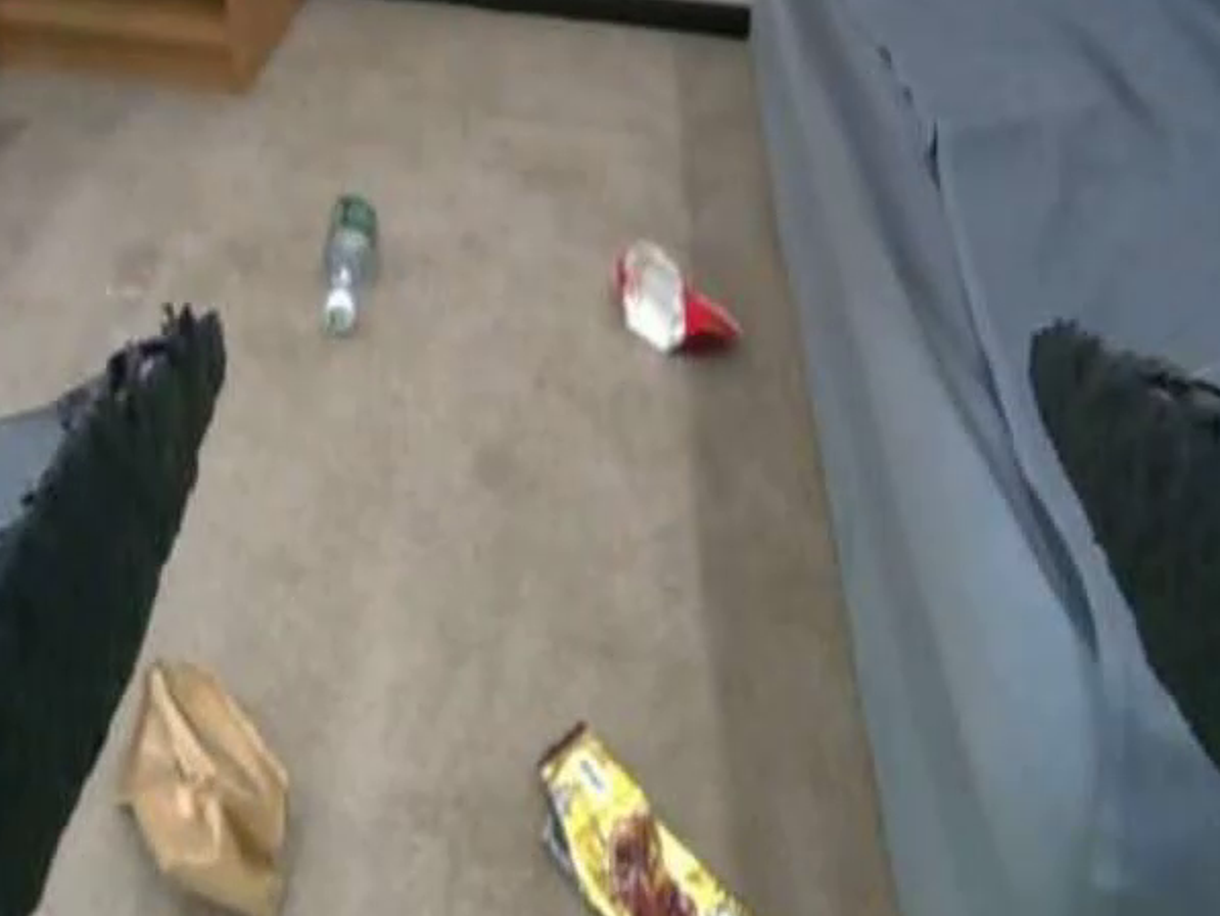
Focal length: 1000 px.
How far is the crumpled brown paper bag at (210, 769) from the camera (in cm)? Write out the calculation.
Physical size ≈ 14.3 cm
Edge pixels: (197, 898), (220, 686)
Size in the image = √((220 - 197)² + (898 - 686)²) = 213 px
Distance = focal length · physical size / size in the image = 1000 · 14.3 / 213 = 67.1 cm
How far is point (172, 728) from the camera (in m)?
0.714
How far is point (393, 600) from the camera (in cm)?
89.2
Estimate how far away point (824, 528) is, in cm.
100.5
